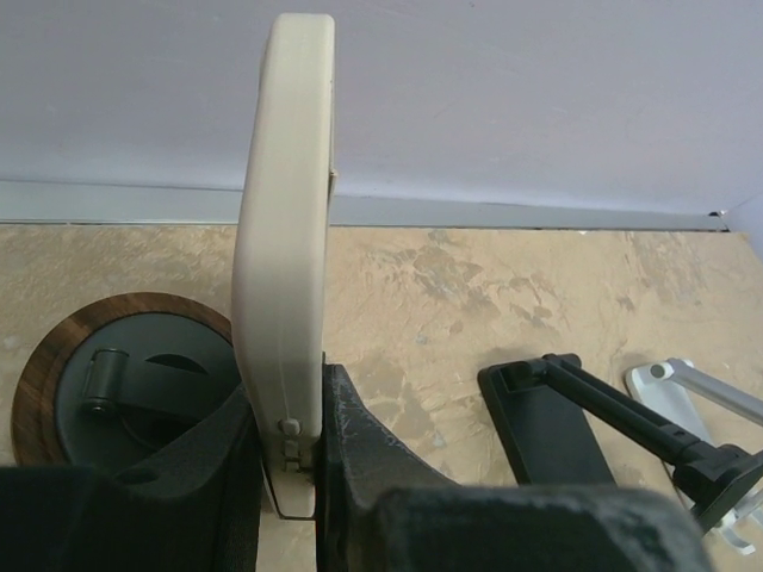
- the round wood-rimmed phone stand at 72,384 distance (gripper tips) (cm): 8
